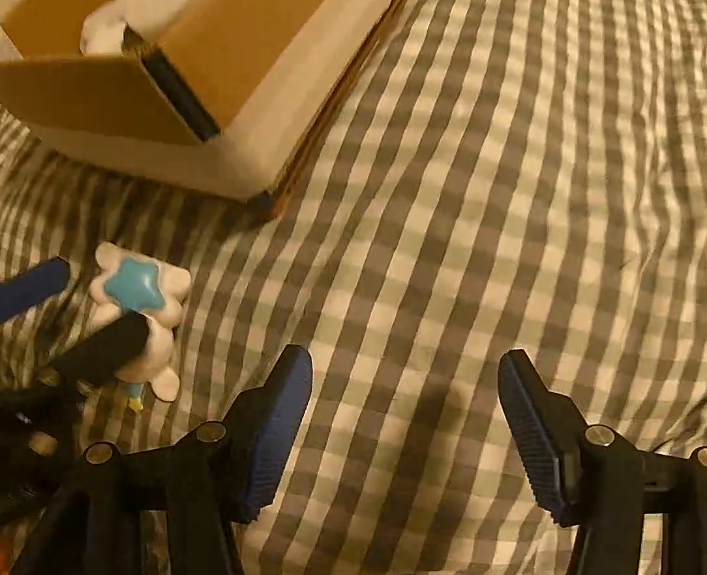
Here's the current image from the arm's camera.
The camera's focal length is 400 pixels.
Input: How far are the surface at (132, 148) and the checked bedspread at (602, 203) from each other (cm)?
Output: 20.2 cm
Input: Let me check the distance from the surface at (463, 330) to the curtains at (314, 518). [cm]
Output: I'd need a view that shows the curtains, and this one doesn't.
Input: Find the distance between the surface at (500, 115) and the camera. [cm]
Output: 16.2 cm
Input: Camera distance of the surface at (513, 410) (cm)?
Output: 9.7 cm
